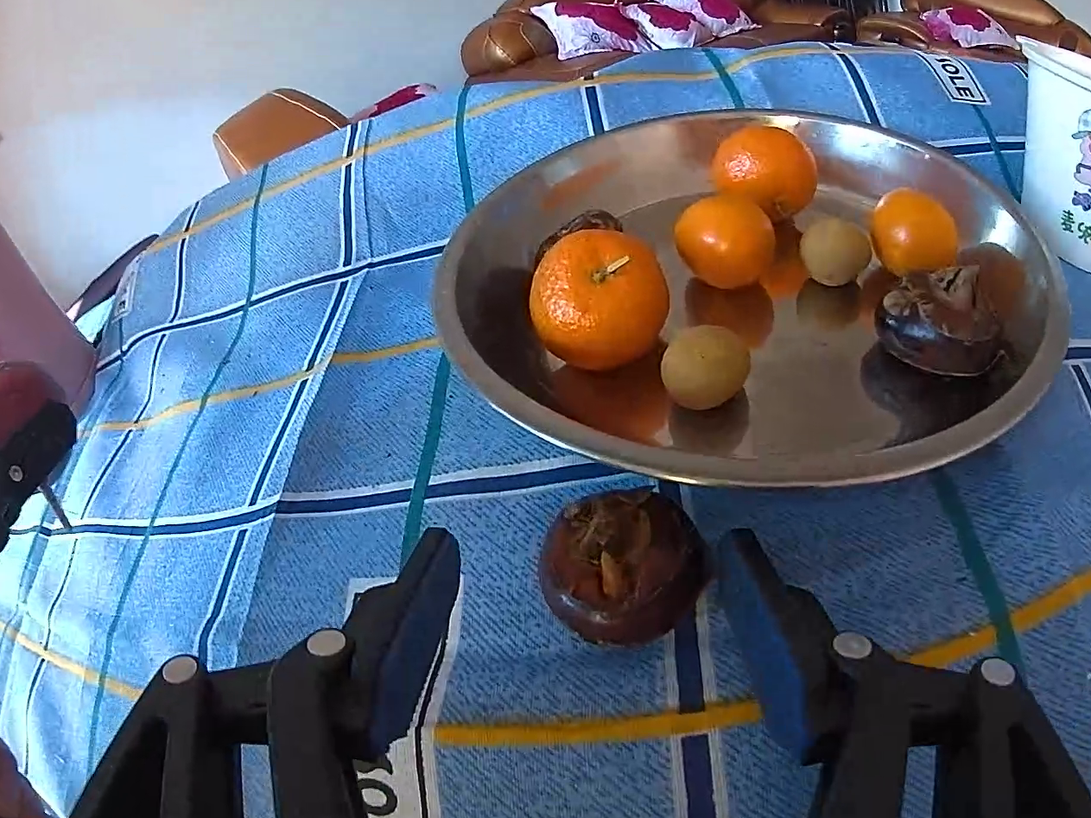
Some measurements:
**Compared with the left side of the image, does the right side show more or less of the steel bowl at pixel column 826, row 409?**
more

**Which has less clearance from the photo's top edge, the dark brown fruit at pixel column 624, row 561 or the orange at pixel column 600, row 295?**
the orange

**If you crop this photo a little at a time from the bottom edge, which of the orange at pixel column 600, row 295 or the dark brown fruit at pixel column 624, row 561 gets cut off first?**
the dark brown fruit

